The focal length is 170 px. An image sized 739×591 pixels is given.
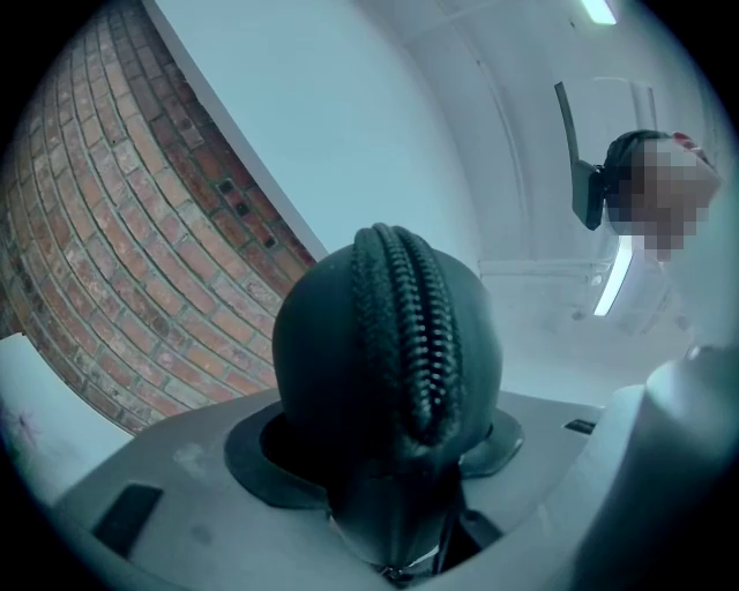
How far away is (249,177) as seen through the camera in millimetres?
372

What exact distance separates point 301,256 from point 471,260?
147.8 centimetres

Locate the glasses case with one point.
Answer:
(387, 346)

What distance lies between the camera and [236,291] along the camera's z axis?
1.264 feet

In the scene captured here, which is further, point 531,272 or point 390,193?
point 531,272

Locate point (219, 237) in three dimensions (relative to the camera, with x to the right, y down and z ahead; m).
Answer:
(-0.387, -0.146, 0.344)

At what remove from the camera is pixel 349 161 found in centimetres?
44.5

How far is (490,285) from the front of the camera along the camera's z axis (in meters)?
1.84

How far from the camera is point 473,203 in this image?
1.58 m

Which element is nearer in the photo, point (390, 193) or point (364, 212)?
point (364, 212)

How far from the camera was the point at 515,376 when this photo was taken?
2282mm

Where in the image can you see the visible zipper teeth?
(410, 335)

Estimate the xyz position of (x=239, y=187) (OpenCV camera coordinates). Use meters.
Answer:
(-0.362, -0.290, 0.359)

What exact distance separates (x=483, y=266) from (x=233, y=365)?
2.10 meters

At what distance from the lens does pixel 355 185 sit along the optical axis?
0.47m

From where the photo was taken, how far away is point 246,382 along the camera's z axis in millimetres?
400

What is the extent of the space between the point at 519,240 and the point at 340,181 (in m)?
2.07

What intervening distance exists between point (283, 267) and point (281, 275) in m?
0.03

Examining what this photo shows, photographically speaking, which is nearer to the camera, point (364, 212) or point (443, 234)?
point (364, 212)
